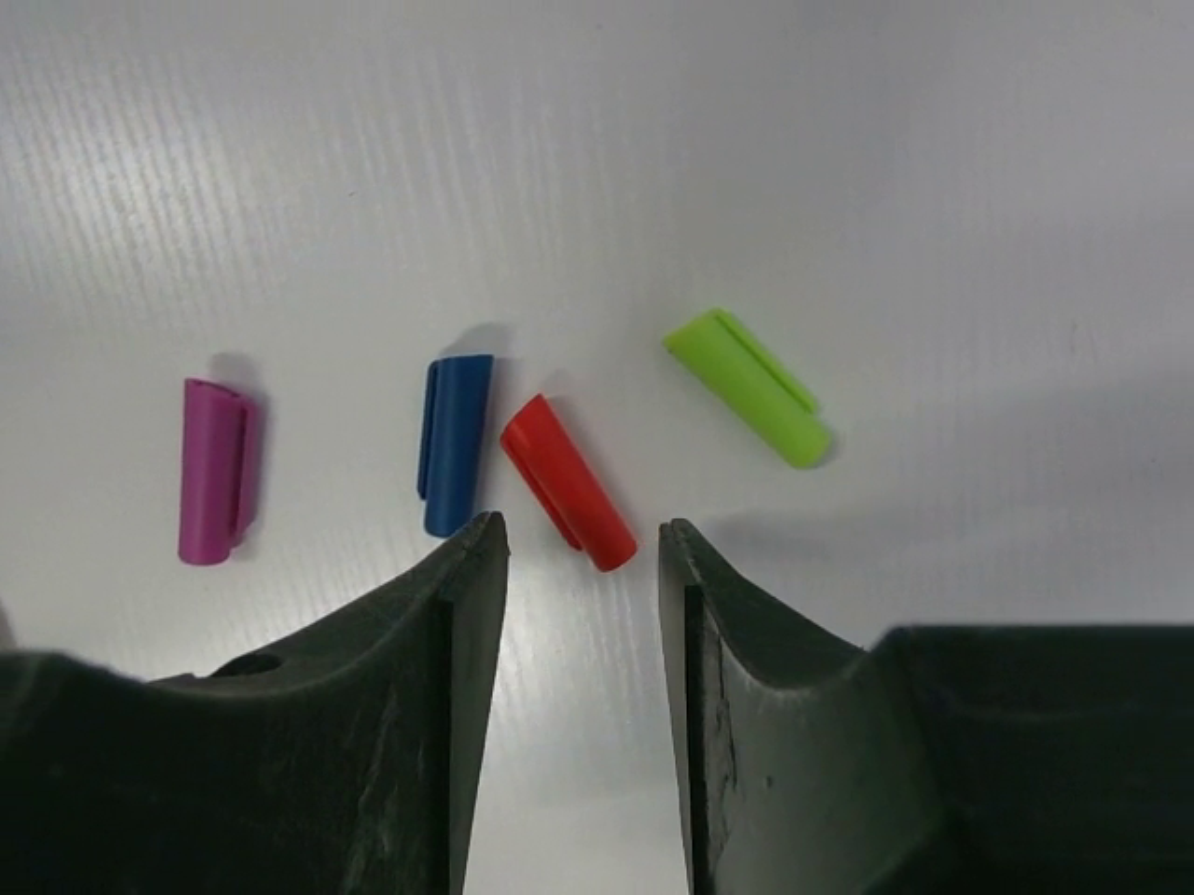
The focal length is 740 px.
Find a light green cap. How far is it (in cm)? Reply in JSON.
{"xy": [715, 345], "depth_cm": 15.6}
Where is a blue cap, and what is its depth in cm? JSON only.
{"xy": [458, 381], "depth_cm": 15.7}
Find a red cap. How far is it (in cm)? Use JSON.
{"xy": [536, 442], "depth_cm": 16.1}
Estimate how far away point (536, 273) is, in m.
0.161
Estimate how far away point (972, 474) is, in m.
0.167
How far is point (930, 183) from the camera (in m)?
0.156
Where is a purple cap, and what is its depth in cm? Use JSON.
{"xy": [221, 420], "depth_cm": 16.0}
